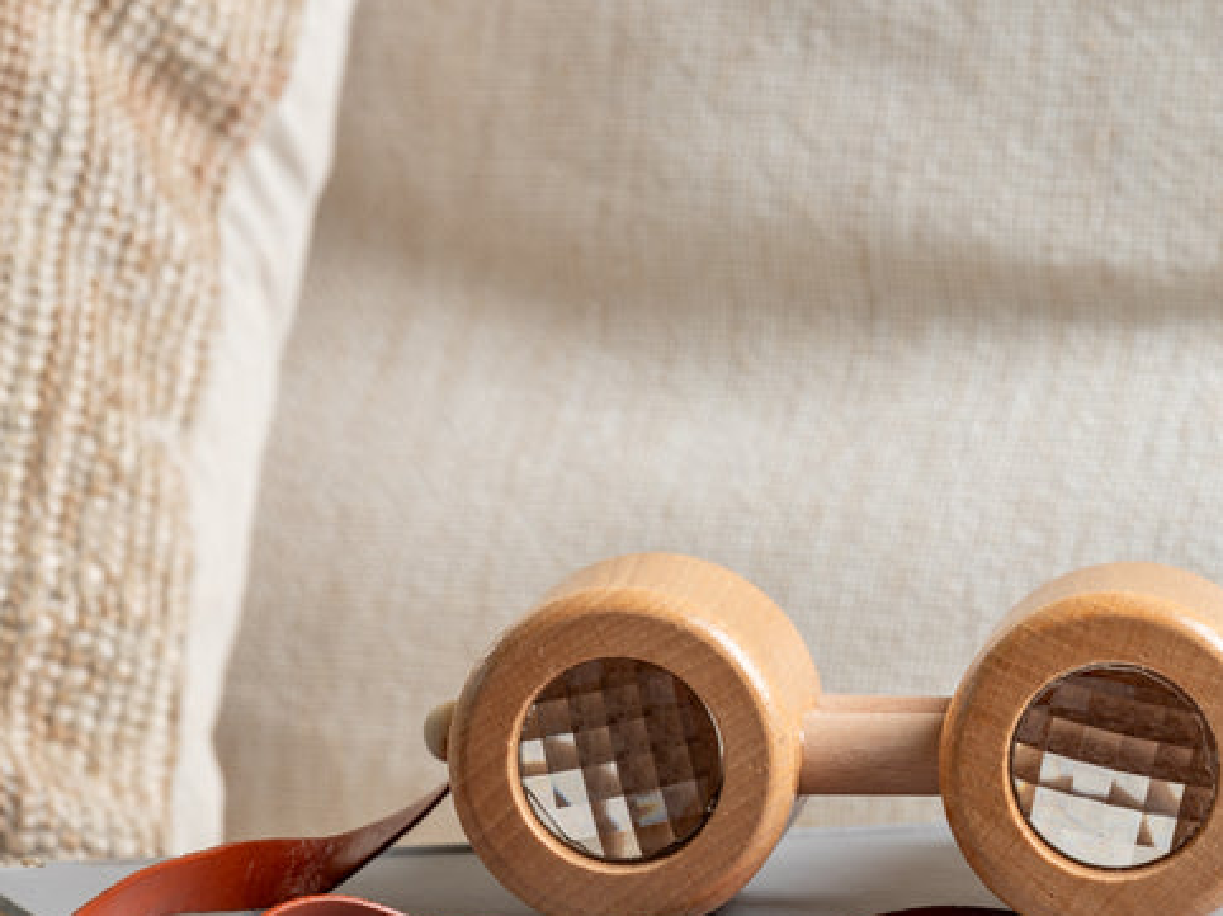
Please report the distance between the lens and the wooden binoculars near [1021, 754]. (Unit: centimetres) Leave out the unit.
48.7

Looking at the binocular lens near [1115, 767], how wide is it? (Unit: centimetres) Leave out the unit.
3.0

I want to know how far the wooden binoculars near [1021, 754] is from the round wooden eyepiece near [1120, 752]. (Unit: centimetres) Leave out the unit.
1.4

